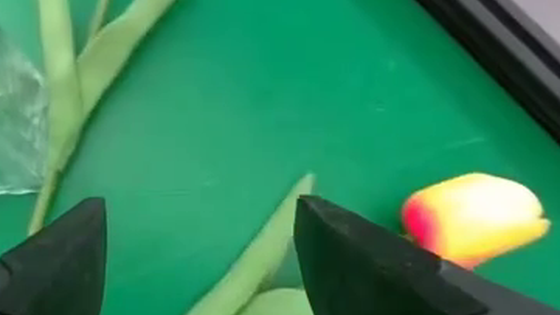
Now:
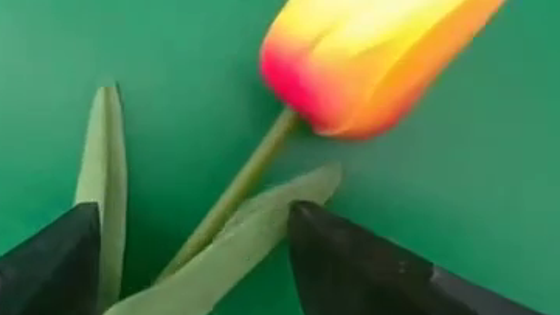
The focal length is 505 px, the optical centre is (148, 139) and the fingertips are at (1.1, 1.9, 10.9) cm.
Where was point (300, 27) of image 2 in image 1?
[431, 201]
